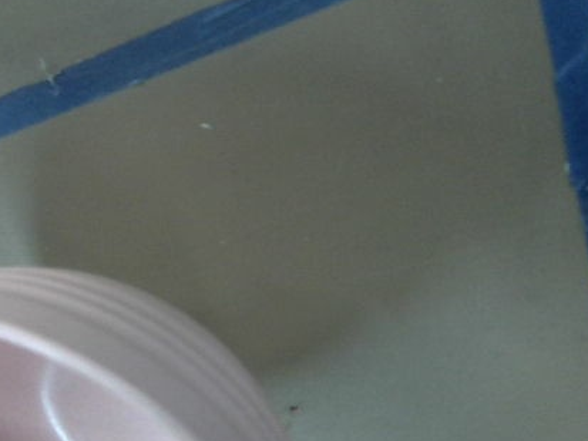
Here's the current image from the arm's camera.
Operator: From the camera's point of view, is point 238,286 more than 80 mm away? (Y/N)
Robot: Y
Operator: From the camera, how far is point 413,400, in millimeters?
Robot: Somewhere near 187 mm.
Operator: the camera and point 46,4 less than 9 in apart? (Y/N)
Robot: Y
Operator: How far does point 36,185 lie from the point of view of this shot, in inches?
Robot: Point 36,185 sits about 7.0 in away.
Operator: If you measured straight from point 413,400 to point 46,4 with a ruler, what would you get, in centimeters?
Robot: About 14.2 cm, straight-line.
